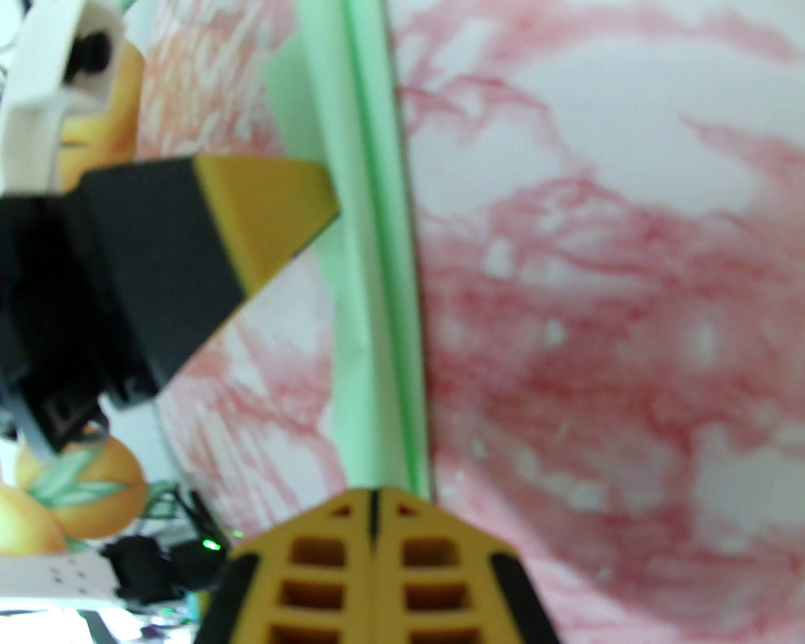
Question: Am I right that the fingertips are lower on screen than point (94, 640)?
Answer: no

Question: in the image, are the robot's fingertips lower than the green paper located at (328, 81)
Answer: yes

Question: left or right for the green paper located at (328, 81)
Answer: left

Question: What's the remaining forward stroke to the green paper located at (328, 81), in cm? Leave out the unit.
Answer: 6.8

